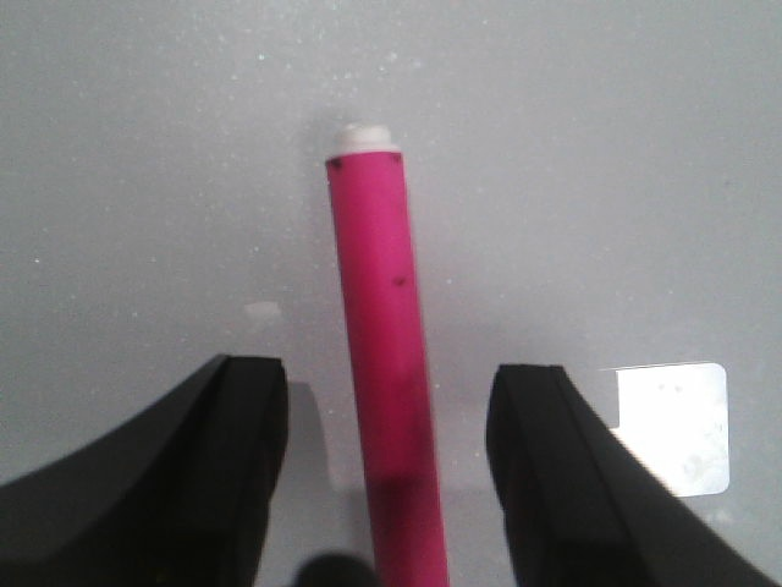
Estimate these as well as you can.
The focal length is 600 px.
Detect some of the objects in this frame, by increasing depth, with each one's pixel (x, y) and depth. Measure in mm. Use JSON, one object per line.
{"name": "pink marker", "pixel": [368, 191], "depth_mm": 112}
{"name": "white square sticker", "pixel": [673, 418], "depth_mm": 133}

